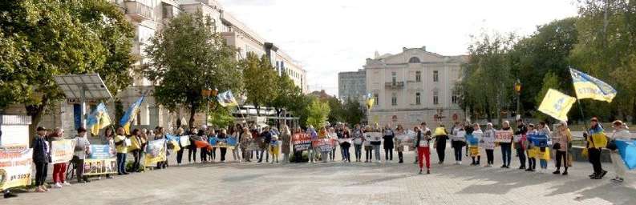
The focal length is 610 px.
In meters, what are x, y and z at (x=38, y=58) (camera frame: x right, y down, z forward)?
(-10.65, -1.66, 23.25)

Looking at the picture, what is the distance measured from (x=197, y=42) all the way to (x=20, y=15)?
20.8 m

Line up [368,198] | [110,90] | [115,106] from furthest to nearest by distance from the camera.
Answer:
[115,106], [110,90], [368,198]

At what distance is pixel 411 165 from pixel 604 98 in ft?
24.8

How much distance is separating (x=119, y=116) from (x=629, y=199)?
4324 centimetres

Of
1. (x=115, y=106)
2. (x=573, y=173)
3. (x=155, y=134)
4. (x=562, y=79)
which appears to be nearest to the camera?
(x=573, y=173)

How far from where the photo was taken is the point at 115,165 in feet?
66.9

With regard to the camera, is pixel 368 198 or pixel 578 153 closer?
pixel 368 198

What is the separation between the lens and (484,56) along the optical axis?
67.1 meters

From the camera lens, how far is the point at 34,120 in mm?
34906

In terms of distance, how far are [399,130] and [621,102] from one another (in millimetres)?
29293

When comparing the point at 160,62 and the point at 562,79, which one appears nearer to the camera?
the point at 160,62

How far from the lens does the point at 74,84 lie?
20.8 meters

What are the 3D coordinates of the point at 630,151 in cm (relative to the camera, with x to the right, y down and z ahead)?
(838, 132, 1636)

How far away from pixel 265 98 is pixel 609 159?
4463 cm

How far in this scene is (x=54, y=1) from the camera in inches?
968

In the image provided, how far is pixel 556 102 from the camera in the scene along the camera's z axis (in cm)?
1945

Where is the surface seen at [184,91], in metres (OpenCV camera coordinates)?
(-9.62, -0.78, 43.88)

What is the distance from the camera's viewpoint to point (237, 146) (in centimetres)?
2792

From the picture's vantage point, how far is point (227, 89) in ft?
145

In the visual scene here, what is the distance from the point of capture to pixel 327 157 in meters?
27.3

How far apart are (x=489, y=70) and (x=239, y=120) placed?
2802cm

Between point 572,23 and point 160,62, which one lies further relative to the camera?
point 572,23
